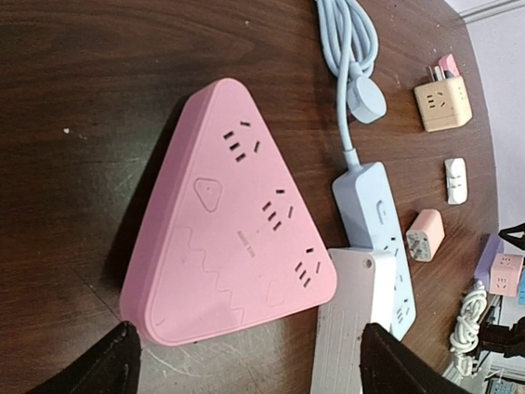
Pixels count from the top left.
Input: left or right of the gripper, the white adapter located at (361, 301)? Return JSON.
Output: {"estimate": "right"}
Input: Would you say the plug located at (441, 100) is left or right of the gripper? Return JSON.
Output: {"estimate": "right"}
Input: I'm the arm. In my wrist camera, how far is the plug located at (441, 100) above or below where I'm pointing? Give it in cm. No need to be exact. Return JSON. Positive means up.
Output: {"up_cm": 4}
